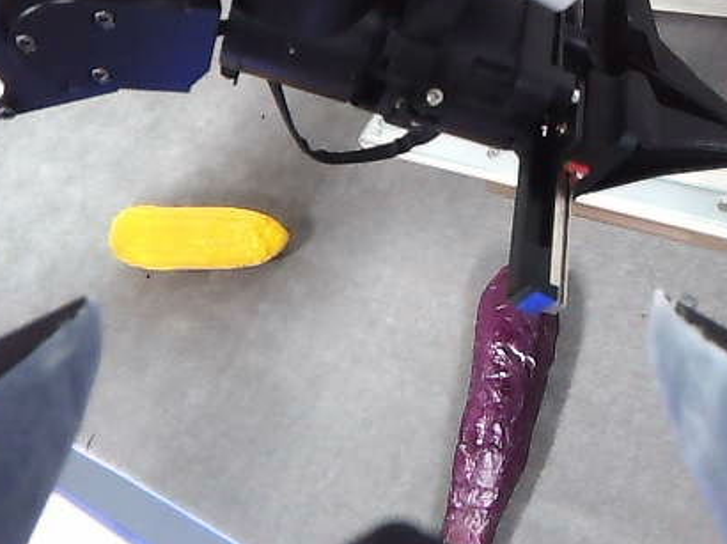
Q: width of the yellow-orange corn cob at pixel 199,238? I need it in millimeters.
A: 40mm
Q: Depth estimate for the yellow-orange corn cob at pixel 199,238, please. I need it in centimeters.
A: 51.0cm
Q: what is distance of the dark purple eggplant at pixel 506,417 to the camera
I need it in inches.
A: 15.3in
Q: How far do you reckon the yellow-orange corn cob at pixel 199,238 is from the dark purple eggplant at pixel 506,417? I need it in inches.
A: 9.0in
